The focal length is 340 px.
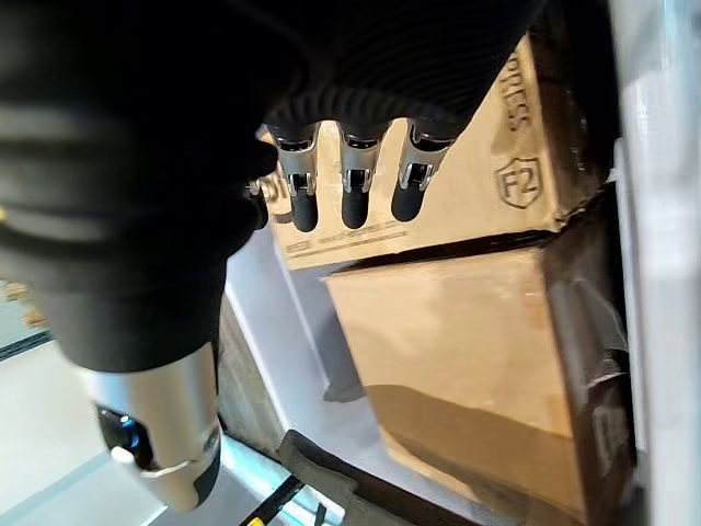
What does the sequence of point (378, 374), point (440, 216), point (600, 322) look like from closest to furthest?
point (440, 216) → point (600, 322) → point (378, 374)

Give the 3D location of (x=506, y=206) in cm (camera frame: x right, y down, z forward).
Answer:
(10.7, -4.5, 21.5)

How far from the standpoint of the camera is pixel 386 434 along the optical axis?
42.8cm

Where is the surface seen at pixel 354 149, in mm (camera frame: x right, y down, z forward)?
(7, -48, 126)

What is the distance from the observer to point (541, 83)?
0.190 metres

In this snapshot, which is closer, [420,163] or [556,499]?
[420,163]

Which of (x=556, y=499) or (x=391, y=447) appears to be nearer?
(x=556, y=499)

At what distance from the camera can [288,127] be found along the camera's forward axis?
0.094 metres

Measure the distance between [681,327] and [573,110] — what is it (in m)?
0.148

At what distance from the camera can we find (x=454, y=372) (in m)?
0.322

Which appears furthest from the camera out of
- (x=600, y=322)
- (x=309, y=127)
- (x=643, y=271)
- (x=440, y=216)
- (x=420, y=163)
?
(x=600, y=322)

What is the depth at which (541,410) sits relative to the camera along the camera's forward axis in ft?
0.904

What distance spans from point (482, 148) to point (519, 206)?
42mm

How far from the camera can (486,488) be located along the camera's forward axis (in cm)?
34.8

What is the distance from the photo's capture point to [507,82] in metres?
0.190

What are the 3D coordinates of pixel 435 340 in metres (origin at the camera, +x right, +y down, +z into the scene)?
(0.095, 0.057, 0.323)

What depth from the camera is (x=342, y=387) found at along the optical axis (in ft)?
1.593

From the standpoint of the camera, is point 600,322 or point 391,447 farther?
point 391,447

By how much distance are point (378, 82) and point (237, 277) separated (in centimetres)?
35.5

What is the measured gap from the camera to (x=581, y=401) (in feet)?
0.897

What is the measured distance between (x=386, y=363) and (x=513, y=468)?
147 millimetres

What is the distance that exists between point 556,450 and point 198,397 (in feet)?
1.039

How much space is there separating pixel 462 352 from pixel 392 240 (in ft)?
0.392
